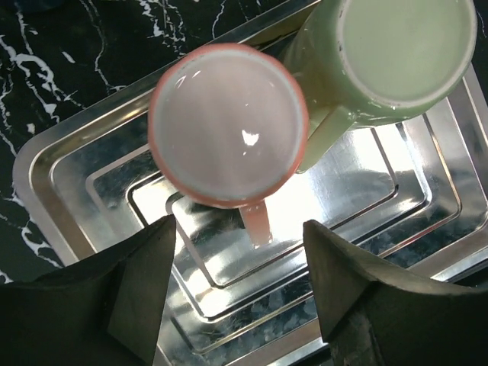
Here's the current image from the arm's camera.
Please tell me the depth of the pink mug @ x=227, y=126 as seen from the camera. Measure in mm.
roughly 139 mm
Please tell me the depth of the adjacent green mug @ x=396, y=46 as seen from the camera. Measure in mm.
roughly 141 mm
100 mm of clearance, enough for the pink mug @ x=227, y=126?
yep
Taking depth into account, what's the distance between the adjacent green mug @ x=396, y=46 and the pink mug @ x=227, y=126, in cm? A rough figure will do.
roughly 9 cm
